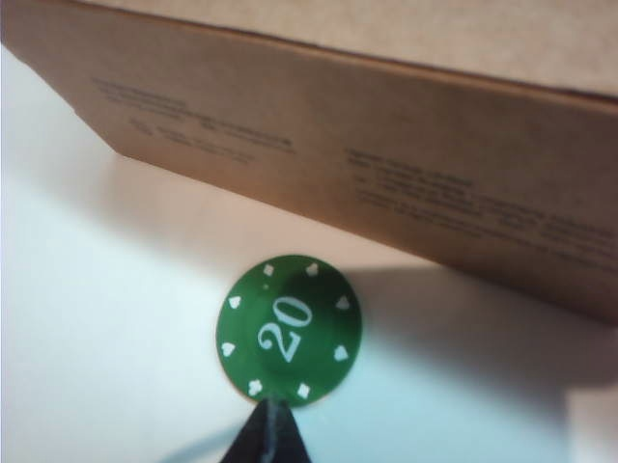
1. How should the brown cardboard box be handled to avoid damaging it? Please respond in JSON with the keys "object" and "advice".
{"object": "brown cardboard box", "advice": "Grip it gently on firm edges or opposite sides, avoid crushing the panels, and keep it dry."}
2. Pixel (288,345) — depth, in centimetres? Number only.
11.2
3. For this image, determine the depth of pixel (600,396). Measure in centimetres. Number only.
9.3
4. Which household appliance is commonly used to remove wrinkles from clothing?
A clothes iron
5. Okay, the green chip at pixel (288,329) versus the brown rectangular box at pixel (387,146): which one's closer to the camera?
brown rectangular box
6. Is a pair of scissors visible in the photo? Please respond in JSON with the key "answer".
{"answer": "no"}
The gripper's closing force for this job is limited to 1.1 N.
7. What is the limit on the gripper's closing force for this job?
The closing force is limited to 1.1 N.
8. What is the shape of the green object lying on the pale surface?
The green object is a flat, round disc.
